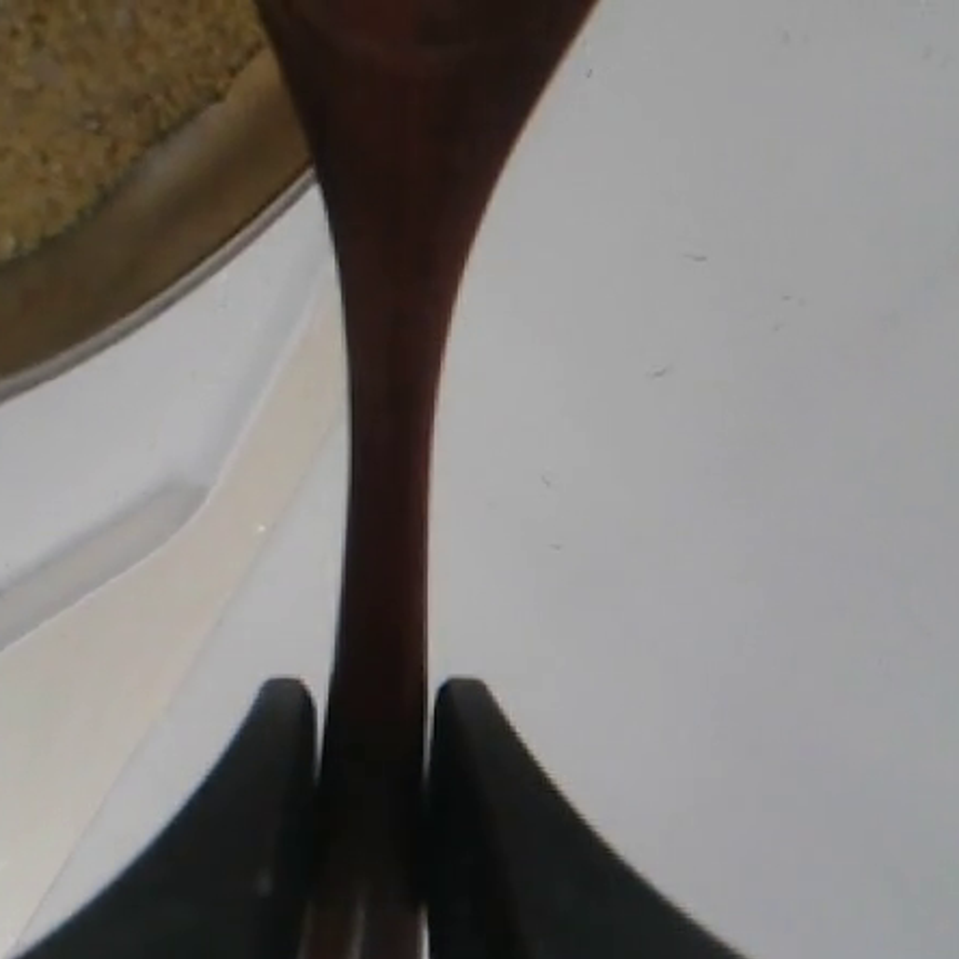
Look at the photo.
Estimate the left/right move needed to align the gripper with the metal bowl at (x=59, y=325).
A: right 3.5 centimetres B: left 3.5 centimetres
B
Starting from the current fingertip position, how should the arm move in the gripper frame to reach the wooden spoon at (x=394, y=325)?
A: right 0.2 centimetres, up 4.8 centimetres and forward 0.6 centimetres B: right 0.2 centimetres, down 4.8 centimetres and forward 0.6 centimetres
A
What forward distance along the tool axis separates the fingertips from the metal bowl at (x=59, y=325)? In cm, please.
1.8 centimetres
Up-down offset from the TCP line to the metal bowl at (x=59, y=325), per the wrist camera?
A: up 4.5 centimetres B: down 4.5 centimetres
A
